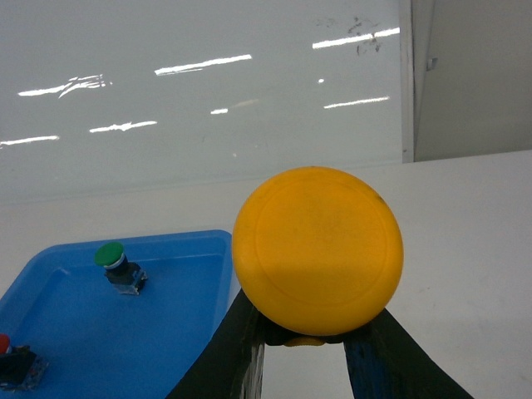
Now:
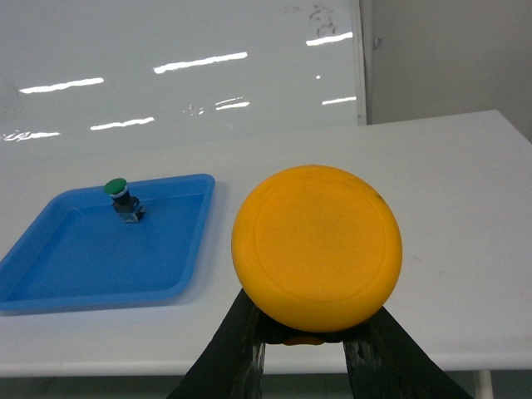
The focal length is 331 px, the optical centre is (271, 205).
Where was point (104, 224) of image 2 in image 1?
[96, 293]
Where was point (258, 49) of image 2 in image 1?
[284, 69]
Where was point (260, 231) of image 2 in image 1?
moved
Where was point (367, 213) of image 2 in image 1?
moved
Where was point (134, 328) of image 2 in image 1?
out of view
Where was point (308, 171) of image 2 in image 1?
moved
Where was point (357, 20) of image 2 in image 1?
[408, 36]
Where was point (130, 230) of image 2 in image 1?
[129, 306]
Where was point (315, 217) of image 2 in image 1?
moved
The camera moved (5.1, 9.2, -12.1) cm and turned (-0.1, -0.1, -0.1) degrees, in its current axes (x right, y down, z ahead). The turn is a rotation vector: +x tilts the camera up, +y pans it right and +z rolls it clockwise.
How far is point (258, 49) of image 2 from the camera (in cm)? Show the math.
Same point in image 1: (284, 69)
Lens distortion: small
Corrected for the turn = (284, 69) rotated by (0.1, 0.1, 0.1) degrees = (285, 68)
Parallax in x = 285 - 258 = 27 px
Pixels from centre = 285 - 271 = 14 px
Depth = (focal length * move right - pixels from centre * move ahead) / parallax = (331 * 5.1 - 14 * (-12.1)) / 27 = (1688.1 - (-169.4)) / 27 = 1857.5 / 27 = 68.8 cm
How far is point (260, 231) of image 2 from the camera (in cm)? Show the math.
Same point in image 1: it moved, so can't triangulate
Estimated depth ~ 7.0 cm
